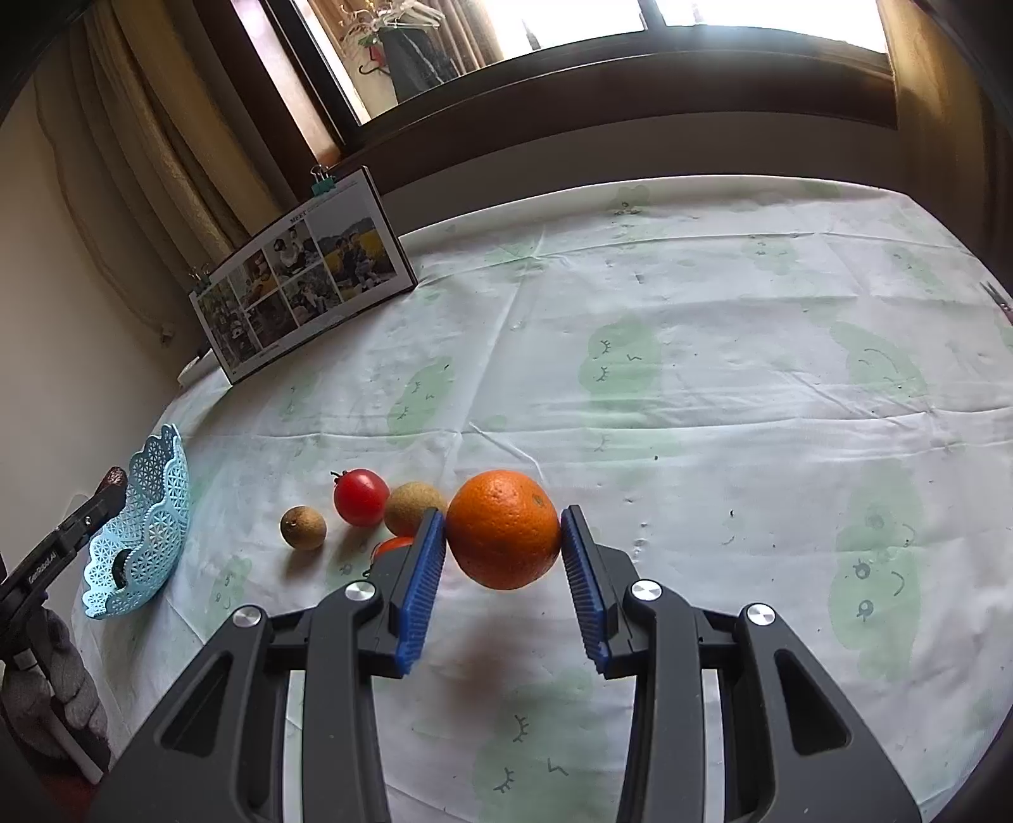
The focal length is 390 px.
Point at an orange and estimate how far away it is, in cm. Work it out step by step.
Location: (501, 518)
Edges: (453, 554), (552, 504)
Span in the image = √((552 - 453)² + (554 - 504)²) = 111 px
Real span ≈ 3.4 cm
Distance from the camera = focal length · real span / span in the image = 390 · 3.4 / 111 = 11.9 cm
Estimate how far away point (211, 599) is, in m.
0.19
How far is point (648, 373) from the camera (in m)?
0.19
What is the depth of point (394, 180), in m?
0.66
